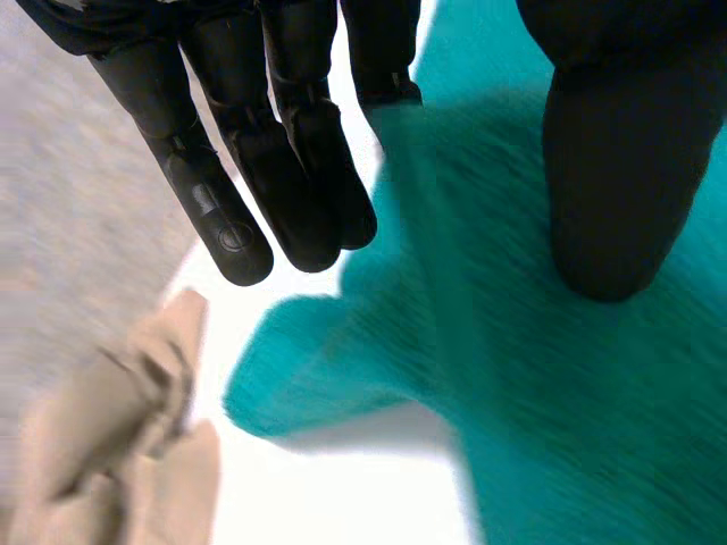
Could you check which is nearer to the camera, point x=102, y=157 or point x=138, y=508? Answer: point x=138, y=508
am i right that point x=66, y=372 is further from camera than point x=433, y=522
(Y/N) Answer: Y.
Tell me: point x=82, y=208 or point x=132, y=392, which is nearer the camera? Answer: point x=132, y=392
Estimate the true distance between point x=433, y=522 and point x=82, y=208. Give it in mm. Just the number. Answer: 548
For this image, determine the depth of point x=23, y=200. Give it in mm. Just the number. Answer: 500
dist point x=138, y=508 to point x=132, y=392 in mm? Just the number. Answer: 85
